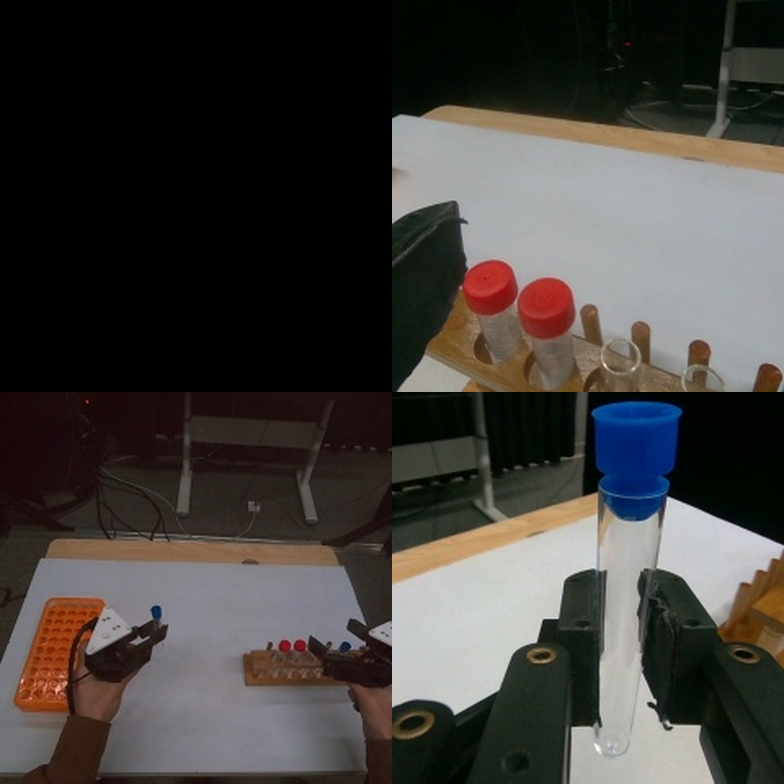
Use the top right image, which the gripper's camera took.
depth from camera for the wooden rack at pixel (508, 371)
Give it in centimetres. Maybe 16 cm.
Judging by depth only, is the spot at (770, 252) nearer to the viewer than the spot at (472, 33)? yep
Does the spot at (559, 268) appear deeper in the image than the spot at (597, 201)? nope
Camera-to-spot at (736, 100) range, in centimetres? Close to 199 cm.
